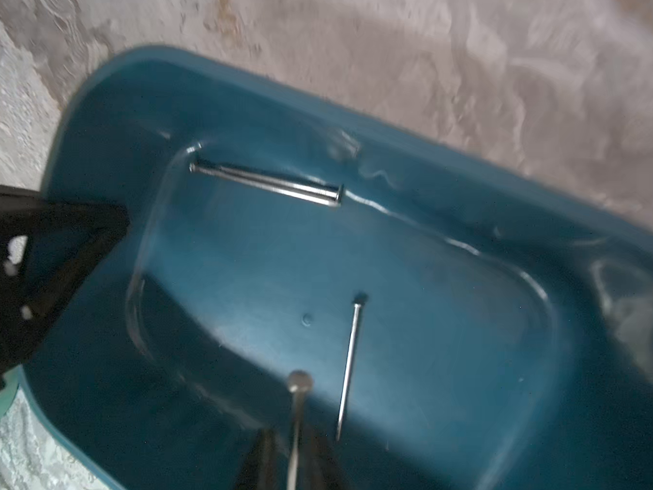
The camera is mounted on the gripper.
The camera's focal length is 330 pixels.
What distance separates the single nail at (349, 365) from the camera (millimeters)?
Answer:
Depth: 169 mm.
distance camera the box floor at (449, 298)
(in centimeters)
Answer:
15.8 cm from the camera.
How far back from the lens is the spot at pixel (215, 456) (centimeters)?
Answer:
Roughly 15.5 cm.
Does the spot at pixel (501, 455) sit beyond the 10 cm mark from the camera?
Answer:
Yes
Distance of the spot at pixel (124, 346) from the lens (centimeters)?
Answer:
Around 17.9 cm.
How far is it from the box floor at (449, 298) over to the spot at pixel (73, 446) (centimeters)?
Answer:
It's about 18.0 cm.
